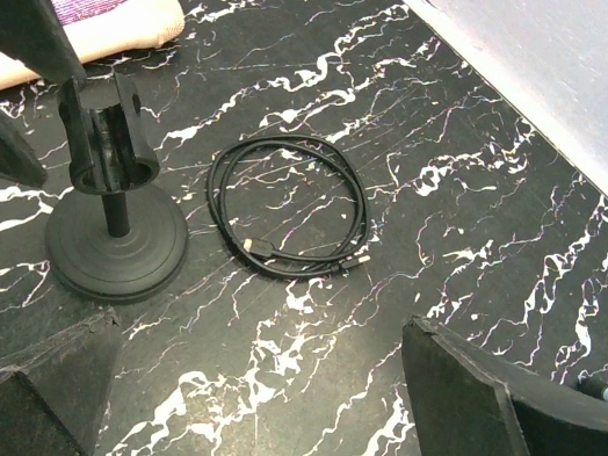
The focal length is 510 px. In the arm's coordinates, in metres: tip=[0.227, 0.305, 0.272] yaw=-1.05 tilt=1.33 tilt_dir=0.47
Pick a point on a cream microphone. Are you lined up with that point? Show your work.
Cream microphone: at (140, 24)
Going straight down, the gripper lands at: (197, 436)
Offset right in the picture: about -0.078 m
Offset up in the picture: about 0.360 m
Picture right, in the arm's axes = (cos(yaw), sin(yaw)) = (cos(-1.05), sin(-1.05)) = (0.498, -0.867)
Picture up, in the arm's axes = (-sin(yaw), cos(yaw)) = (0.867, 0.498)
Move = offset right * picture right + offset up * picture up = -0.078 * (0.498, -0.867) + 0.360 * (0.867, 0.498) = (0.273, 0.247) m
Target = tip + move = (0.227, 0.305) + (0.273, 0.247) = (0.500, 0.552) m
Length of the move = sqrt(0.273^2 + 0.247^2) = 0.368 m
Lined up (within 0.02 m)? 0.368 >= 0.02, so no
